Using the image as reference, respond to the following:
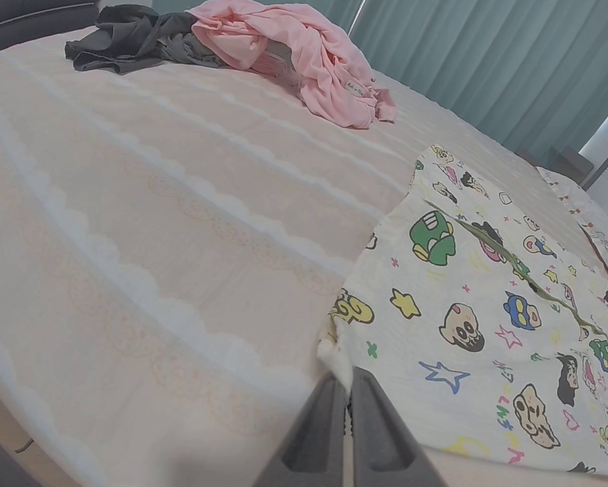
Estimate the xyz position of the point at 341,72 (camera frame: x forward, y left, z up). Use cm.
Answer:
(31.3, -4.5, 24.0)

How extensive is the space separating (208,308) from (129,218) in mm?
75

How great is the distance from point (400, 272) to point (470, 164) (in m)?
0.447

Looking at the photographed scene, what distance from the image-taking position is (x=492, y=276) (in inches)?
7.56

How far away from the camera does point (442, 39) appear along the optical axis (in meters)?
1.019

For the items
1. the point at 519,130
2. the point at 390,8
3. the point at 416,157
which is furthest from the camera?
the point at 519,130

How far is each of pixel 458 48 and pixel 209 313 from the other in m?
1.668

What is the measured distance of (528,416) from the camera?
0.094 metres

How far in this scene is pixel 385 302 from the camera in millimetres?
132

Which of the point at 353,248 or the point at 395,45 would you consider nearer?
the point at 353,248

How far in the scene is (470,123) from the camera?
1.241 m

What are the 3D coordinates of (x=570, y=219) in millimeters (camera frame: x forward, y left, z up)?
(557, -870, 79)

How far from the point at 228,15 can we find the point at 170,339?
468mm

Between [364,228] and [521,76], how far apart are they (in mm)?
1669

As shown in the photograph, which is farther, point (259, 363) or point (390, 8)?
point (390, 8)

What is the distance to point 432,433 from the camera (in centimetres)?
8.5

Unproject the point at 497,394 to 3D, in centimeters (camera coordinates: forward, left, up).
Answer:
(10.3, -10.5, -8.7)

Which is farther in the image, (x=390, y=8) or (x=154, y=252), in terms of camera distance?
(x=390, y=8)

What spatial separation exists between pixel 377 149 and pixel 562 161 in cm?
167.6

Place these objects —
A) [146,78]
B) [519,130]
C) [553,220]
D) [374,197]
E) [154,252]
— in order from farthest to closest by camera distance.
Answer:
[519,130] → [553,220] → [146,78] → [374,197] → [154,252]

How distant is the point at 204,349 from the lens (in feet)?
0.344

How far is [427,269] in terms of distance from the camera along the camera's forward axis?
0.162m

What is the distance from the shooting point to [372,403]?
7.1 cm
